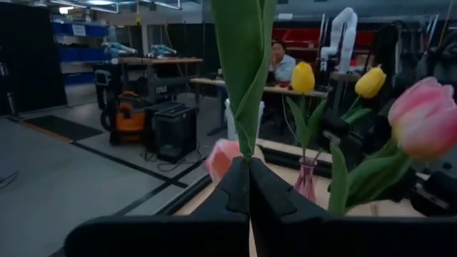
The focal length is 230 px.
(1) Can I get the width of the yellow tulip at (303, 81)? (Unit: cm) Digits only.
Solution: 3.2
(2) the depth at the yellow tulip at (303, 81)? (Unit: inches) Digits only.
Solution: 14.0
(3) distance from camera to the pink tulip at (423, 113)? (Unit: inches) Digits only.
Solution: 6.0
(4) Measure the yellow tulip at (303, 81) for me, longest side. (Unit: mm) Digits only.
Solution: 46
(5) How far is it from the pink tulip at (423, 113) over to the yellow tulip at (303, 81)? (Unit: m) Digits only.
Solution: 0.214
